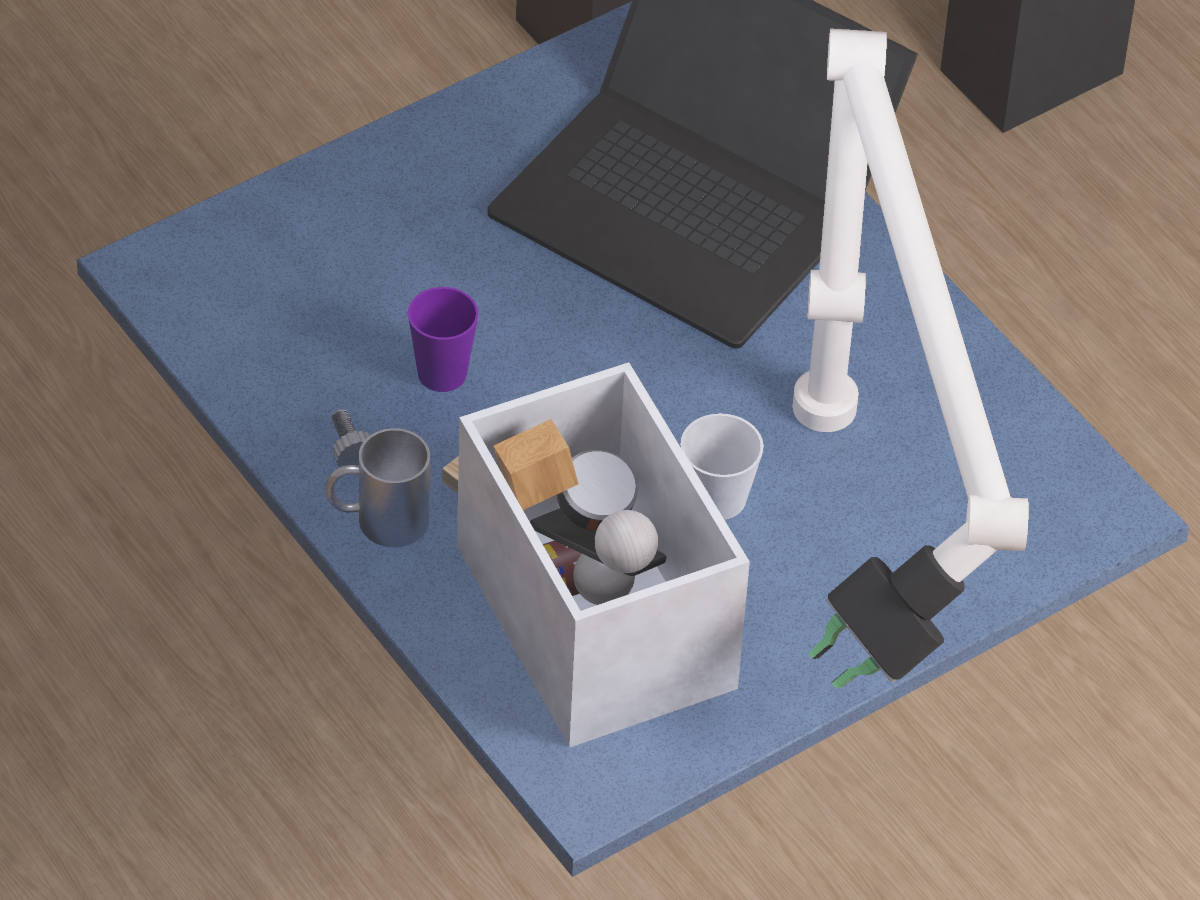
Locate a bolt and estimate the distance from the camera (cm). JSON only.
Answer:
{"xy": [347, 439], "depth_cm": 546.4}

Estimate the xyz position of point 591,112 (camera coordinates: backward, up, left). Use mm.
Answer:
(-5845, 401, 10)

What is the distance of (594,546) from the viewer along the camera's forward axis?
5278mm

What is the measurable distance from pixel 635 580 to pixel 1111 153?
171.2 cm

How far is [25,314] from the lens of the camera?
6.612 meters

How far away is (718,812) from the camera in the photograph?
612.3 cm

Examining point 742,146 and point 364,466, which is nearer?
point 364,466

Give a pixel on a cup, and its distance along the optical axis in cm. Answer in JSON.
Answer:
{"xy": [724, 458], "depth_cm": 548.4}

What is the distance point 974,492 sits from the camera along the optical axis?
508.2 centimetres

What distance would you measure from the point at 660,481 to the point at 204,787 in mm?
1055

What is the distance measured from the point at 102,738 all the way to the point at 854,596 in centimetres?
139.4

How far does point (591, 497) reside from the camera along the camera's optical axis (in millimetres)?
5296

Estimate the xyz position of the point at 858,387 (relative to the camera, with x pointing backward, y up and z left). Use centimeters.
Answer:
(-559.8, 7.1, -29.4)

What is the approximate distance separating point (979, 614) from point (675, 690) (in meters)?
0.367

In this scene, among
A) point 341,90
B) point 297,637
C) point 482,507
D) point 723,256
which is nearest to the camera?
point 482,507

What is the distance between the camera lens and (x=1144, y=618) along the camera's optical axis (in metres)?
6.344

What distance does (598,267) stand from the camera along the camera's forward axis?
5.686m

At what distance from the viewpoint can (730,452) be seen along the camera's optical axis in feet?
17.965

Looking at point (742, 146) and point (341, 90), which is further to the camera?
point (341, 90)
